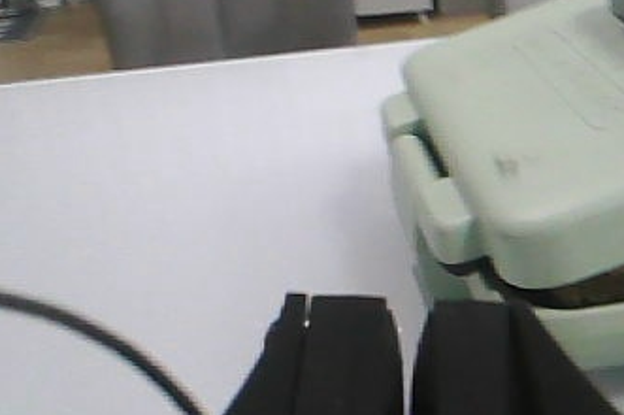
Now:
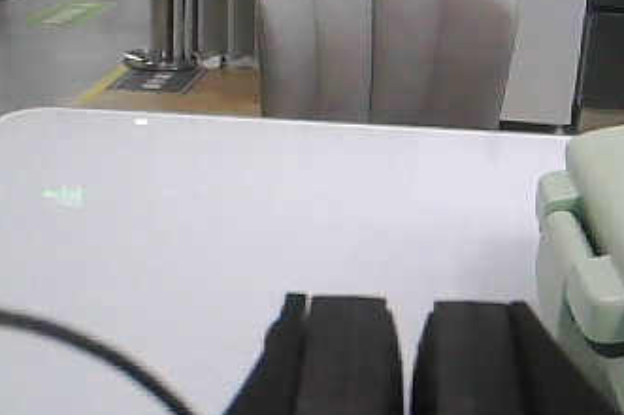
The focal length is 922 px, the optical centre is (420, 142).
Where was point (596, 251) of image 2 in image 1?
[441, 172]
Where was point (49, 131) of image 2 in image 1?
out of view
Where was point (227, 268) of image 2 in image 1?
[85, 248]
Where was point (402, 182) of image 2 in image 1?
[254, 120]
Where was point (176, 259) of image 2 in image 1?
[30, 249]
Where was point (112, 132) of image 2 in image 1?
out of view
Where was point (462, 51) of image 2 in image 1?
out of view
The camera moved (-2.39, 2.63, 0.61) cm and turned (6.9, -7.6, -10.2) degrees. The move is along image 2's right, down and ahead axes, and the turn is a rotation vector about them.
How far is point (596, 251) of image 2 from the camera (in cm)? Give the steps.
Match in image 1: (441, 172)
Lens distortion: small
Without the rotation = (441, 172) rotated by (-6.9, 7.6, 10.2) degrees = (549, 299)
Shift in y = 299 - 251 = 48 px
Pixels from centre = 299 - 142 = 157 px
Depth = (focal length · move down - pixels from centre · move ahead) / shift = (922 · 2.63 - 157 · 0.61) / 48 = (2424.86 - 95.77) / 48 = 2329.09 / 48 = 48.5 cm
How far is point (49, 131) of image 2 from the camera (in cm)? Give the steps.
Match in image 1: out of view, so can't triangulate
Estimated depth ≈ 82.7 cm
